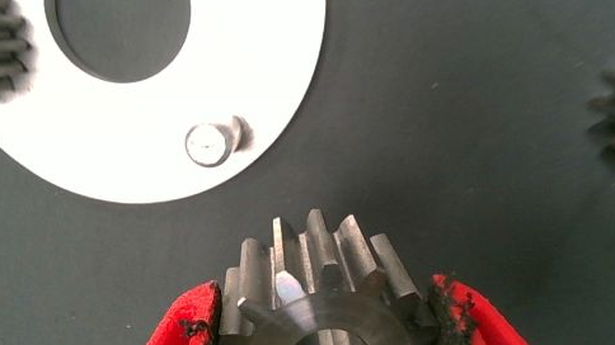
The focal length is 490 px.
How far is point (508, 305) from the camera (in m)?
0.183
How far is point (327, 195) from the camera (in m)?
0.179
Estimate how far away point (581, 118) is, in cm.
16.8
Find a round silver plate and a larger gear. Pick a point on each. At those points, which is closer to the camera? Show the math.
Round silver plate: pixel (102, 138), depth: about 17.4 cm
Larger gear: pixel (327, 320), depth: about 8.4 cm
Compare the depths: 8.4 < 17.4
Answer: larger gear
